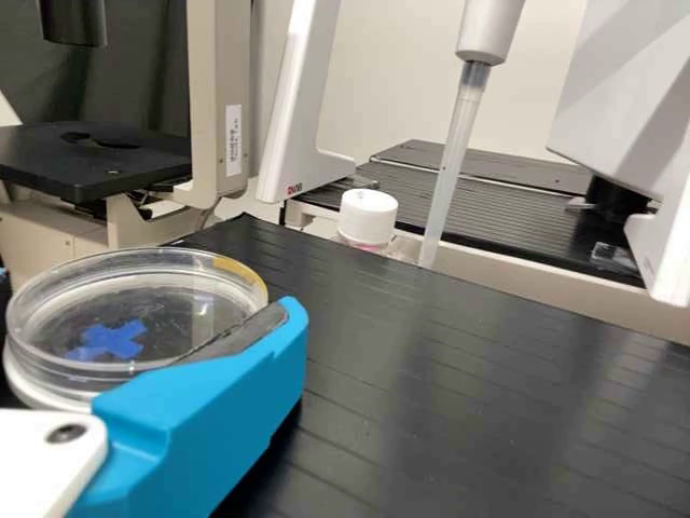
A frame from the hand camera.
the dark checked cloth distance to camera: not in frame
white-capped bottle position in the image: column 368, row 217
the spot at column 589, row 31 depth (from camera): 50.5 cm
